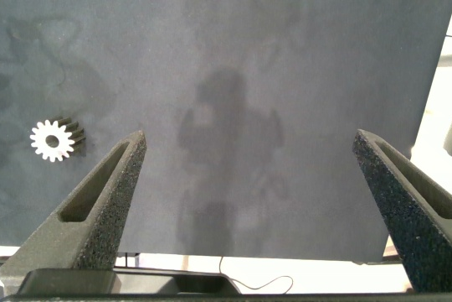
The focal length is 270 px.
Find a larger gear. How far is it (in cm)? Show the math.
Position in the image: (58, 137)
Edges: (54, 119), (60, 160)
Apparent span = sqrt((60 - 54)^2 + (160 - 119)^2) = 41 px
Actual span ≈ 5.0 cm
Distance = focal length * actual span / apparent span = 270 * 5.0 / 41 = 32.9 cm
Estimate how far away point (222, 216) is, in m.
0.387
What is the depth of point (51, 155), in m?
0.324
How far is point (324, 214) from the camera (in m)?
0.392
